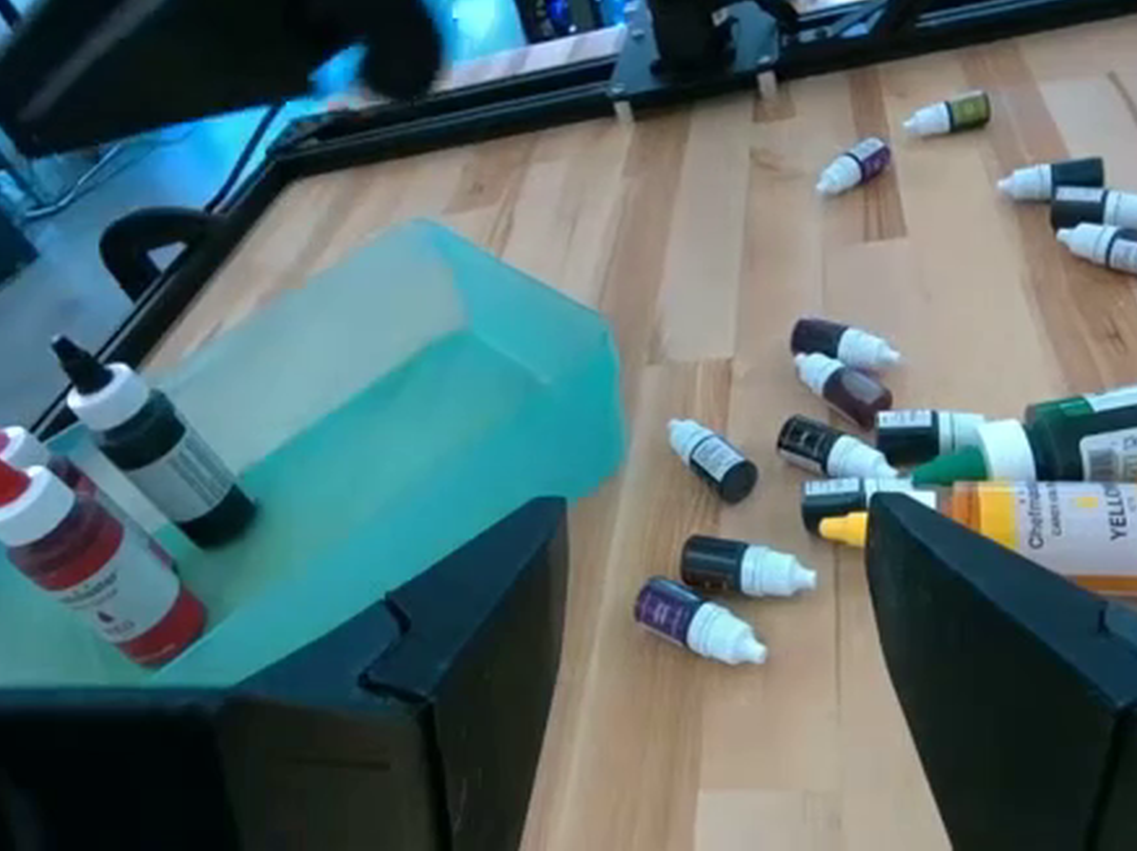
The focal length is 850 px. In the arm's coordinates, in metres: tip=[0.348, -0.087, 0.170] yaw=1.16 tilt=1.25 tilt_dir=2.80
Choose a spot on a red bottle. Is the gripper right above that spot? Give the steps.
Red bottle: pixel (76, 550)
Going straight down, the gripper lands: below the picture
Offset right in the picture ≈ -0.253 m
Offset up in the picture ≈ 0.134 m
Picture right, in the arm's axes = (cos(yaw), sin(yaw)) = (cos(1.16), sin(1.16)) = (0.399, 0.917)
Picture up, in the arm's axes = (-sin(yaw), cos(yaw)) = (-0.917, 0.399)
Move = offset right * picture right + offset up * picture up = -0.253 * (0.399, 0.917) + 0.134 * (-0.917, 0.399) = (-0.224, -0.179) m
Target = tip + move = (0.348, -0.087) + (-0.224, -0.179) = (0.124, -0.266) m
Distance to move = sqrt((-0.224)^2 + (-0.179)^2) = 0.287 m
Lined up (within 0.02 m)? 0.287 >= 0.02, so no
